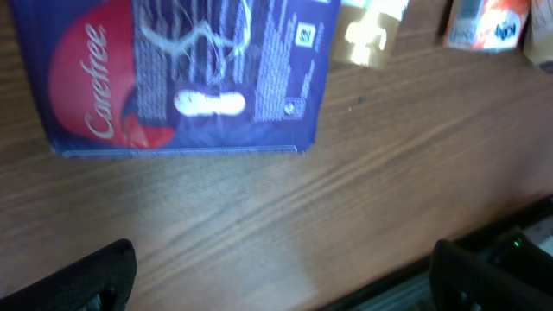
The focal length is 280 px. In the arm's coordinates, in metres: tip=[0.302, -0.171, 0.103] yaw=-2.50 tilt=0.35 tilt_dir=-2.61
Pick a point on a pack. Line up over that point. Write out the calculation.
Pack: at (168, 77)
Spot straight below the gripper: (218, 130)
Offset right in the image: about -0.026 m
Offset up in the image: about 0.049 m
Image right, in the arm's axes = (cos(yaw), sin(yaw)) = (cos(-2.50), sin(-2.50)) = (-0.801, -0.598)
Image up, in the arm's axes = (-sin(yaw), cos(yaw)) = (0.598, -0.801)
Move = offset right * image right + offset up * image up = -0.026 * (-0.801, -0.598) + 0.049 * (0.598, -0.801) = (0.050, -0.024) m
Goal = tip + move = (0.302, -0.171) + (0.050, -0.024) = (0.352, -0.195) m
Distance to move = sqrt(0.050^2 + (-0.024)^2) = 0.055 m
Lined up before moving (within 0.02 m)? 0.055 >= 0.02, so no
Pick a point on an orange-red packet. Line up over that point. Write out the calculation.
Orange-red packet: at (486, 21)
Spot straight below the gripper: (218, 130)
Offset right in the image: about 0.187 m
Offset up in the image: about 0.068 m
Image right, in the arm's axes = (cos(yaw), sin(yaw)) = (cos(-2.50), sin(-2.50)) = (-0.801, -0.598)
Image up, in the arm's axes = (-sin(yaw), cos(yaw)) = (0.598, -0.801)
Move = offset right * image right + offset up * image up = 0.187 * (-0.801, -0.598) + 0.068 * (0.598, -0.801) = (-0.109, -0.166) m
Goal = tip + move = (0.302, -0.171) + (-0.109, -0.166) = (0.193, -0.337) m
Distance to move = sqrt((-0.109)^2 + (-0.166)^2) = 0.199 m
Lined up before moving (within 0.02 m)? 0.199 >= 0.02, so no
